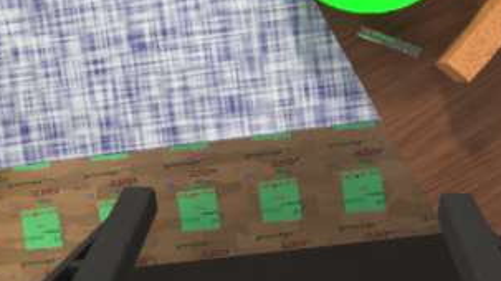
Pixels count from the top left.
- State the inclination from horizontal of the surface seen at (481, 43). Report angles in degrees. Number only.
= 0
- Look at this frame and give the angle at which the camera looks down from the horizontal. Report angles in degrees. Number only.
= 78
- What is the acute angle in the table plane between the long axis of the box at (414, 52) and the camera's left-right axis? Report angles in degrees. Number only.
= 21
